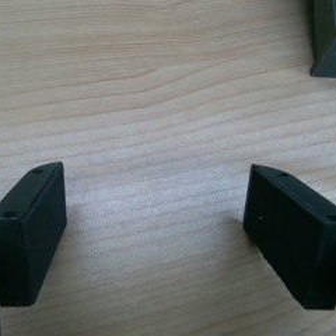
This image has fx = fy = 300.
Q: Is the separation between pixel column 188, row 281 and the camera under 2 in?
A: nope
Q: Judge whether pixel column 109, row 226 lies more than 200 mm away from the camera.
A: nope
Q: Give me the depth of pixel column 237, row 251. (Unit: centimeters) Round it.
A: approx. 11 cm
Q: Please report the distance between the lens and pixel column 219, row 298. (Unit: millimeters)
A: approx. 103 mm
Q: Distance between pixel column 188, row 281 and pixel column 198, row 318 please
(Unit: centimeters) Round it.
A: approx. 1 cm
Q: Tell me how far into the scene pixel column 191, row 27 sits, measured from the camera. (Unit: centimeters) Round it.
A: approx. 17 cm
